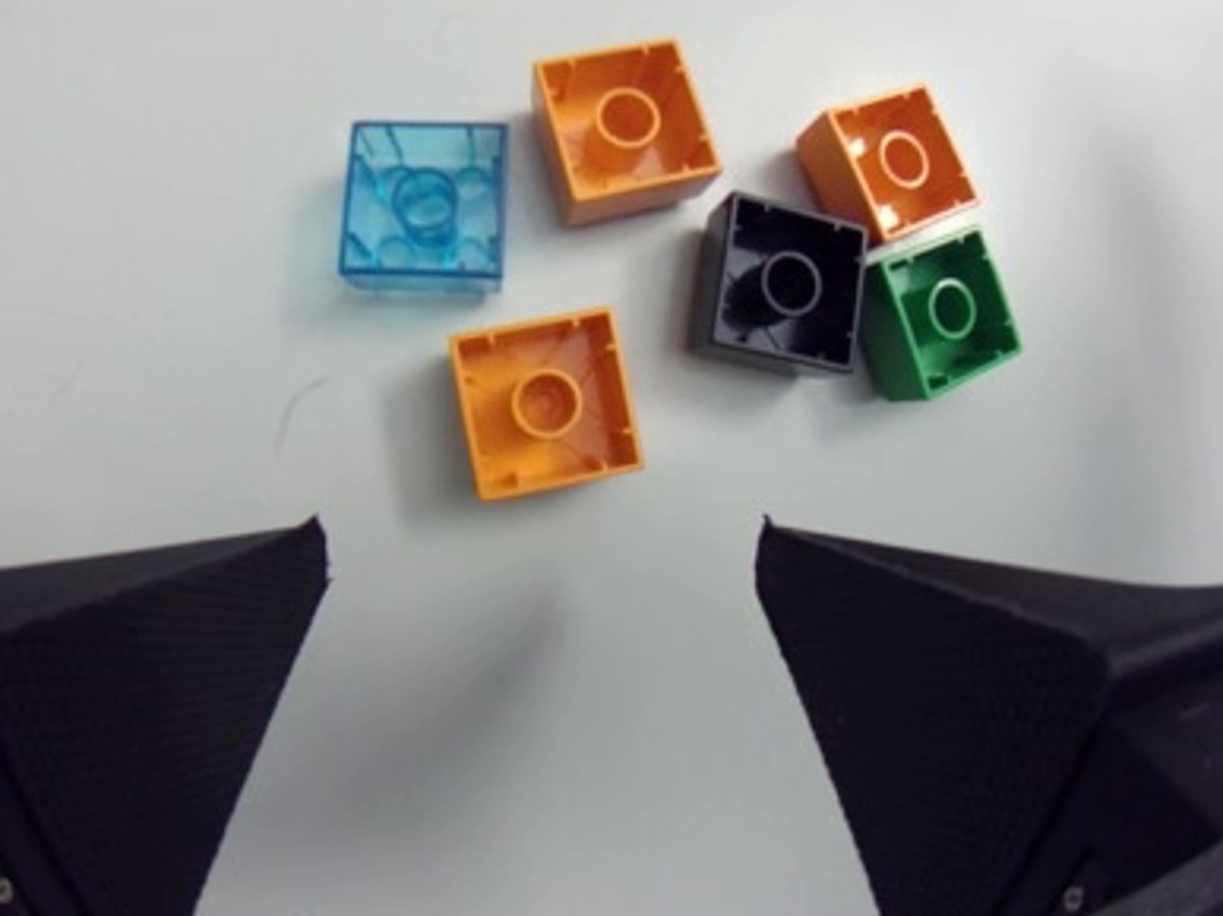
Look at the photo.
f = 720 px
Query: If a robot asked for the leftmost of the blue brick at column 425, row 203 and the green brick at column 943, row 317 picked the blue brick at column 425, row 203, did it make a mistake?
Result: No.
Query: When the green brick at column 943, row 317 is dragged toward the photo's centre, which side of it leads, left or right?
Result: Left.
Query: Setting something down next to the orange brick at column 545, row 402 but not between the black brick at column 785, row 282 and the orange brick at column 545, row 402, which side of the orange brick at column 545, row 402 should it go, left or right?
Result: Left.
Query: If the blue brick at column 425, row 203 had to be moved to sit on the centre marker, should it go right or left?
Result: Right.
